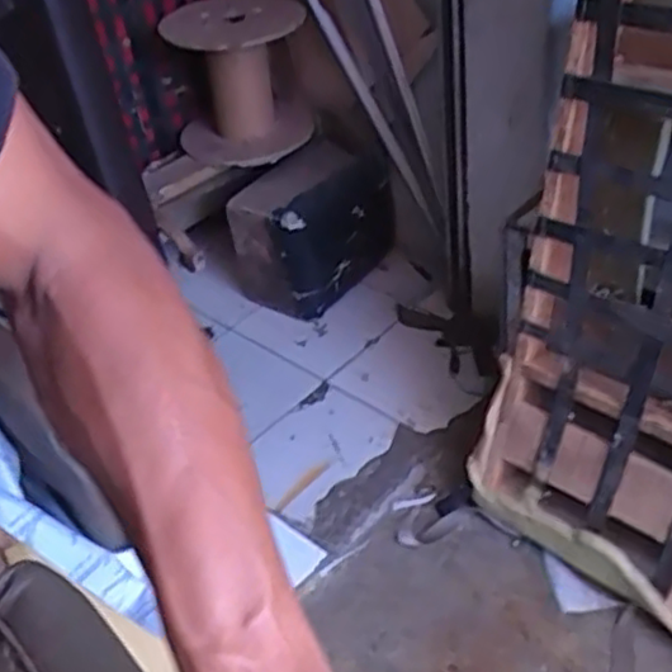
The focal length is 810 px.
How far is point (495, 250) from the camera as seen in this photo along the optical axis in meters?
1.511

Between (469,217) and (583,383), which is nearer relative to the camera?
(583,383)

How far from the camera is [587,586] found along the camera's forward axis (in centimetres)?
120.9

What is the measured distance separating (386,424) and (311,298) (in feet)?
1.138

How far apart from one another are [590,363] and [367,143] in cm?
74.1

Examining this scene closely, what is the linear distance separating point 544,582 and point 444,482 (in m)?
0.240

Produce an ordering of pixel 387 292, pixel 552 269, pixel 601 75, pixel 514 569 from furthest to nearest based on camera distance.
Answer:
pixel 387 292 > pixel 514 569 > pixel 552 269 > pixel 601 75

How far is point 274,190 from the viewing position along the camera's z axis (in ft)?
5.246

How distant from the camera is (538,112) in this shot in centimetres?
126.2

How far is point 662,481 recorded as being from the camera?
113.4 cm

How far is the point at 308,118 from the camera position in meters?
1.652

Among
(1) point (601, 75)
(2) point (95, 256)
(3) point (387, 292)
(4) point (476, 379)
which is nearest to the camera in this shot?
(2) point (95, 256)

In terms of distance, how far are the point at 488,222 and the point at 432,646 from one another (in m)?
0.746

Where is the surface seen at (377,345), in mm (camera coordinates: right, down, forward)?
(85, 20, 1662)

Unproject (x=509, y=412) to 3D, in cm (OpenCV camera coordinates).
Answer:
(27.7, 12.3, 129.2)

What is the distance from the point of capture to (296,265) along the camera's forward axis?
1.639m

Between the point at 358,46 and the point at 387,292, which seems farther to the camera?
the point at 387,292

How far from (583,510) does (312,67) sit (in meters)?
0.999

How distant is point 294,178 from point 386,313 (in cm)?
34.9

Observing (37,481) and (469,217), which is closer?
(37,481)

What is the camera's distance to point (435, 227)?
5.560ft

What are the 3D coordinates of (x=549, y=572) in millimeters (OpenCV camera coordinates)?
(328, 363, 1239)

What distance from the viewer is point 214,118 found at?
1.643 m
